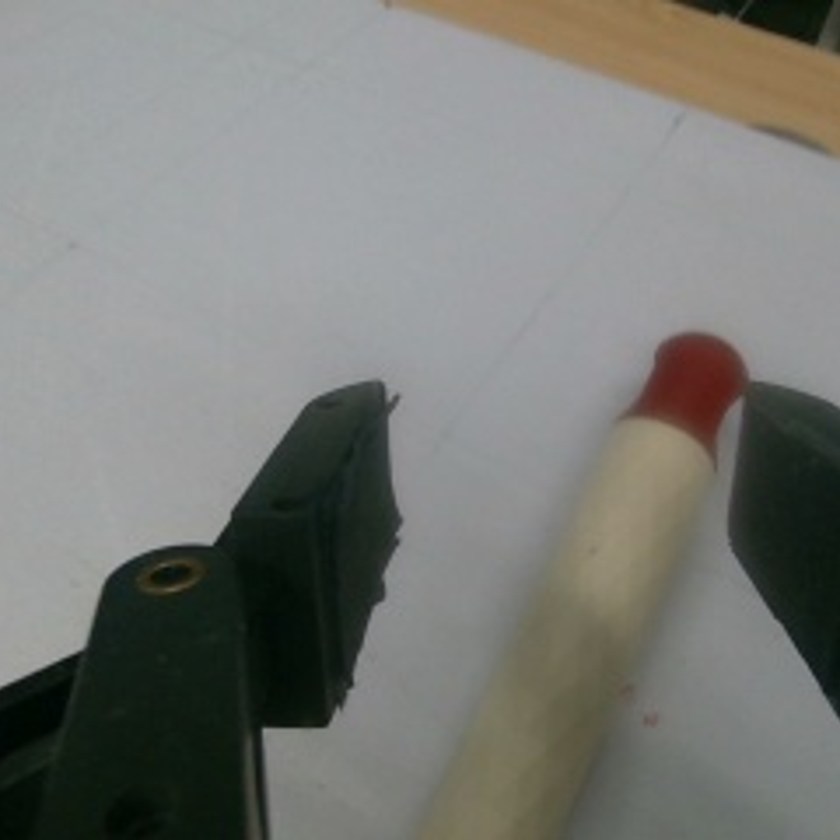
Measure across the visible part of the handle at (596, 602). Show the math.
Real span ≈ 2.3 cm
Edge pixels: (543, 576), (653, 630)
Span in the image = √((653 - 543)² + (630 - 576)²) = 123 px
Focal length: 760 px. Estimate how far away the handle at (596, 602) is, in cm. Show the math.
Depth = focal length · real span / span in the image = 760 · 2.3 / 123 = 14.2 cm
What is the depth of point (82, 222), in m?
0.212
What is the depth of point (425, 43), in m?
0.269
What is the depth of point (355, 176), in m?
0.227
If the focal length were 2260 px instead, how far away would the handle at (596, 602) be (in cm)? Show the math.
Depth = focal length · real span / span in the image = 2260 · 2.3 / 123 = 42.3 cm
